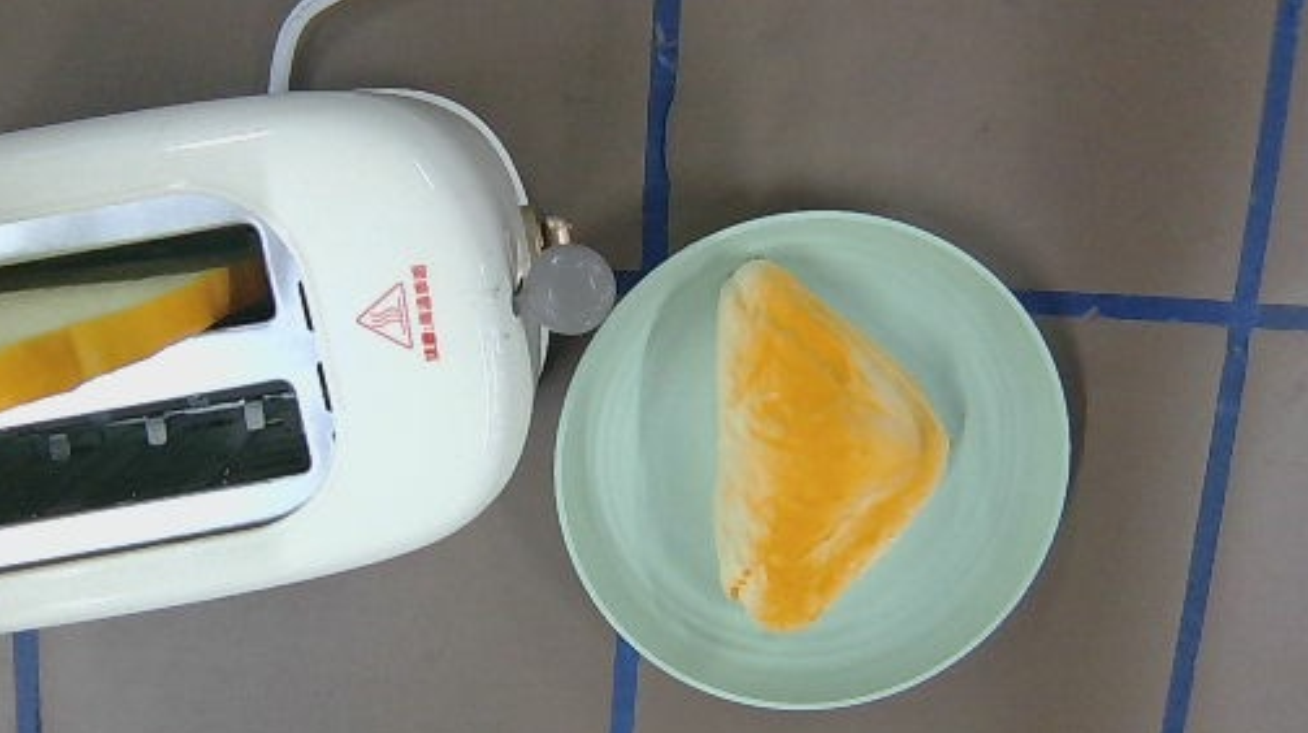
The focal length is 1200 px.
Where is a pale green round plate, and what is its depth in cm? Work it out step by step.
Location: (638, 422)
Edge pixels: (557, 461), (1067, 461)
Size in pixels = 1067 - 557 = 510 px
Real size ≈ 19.9 cm
Distance = focal length × real size / size in pixels = 1200 × 19.9 / 510 = 46.8 cm
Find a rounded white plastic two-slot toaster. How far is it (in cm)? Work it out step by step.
Location: (331, 430)
Edge pixels: (111, 119), (187, 601)
Size in pixels = √((187 - 111)² + (601 - 119)²) = 488 px
Real size ≈ 12.7 cm
Distance = focal length × real size / size in pixels = 1200 × 12.7 / 488 = 31.2 cm
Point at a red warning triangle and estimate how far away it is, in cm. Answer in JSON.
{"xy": [383, 318], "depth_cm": 30.8}
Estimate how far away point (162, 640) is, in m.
0.49
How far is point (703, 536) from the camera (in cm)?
48.5
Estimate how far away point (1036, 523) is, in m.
0.48
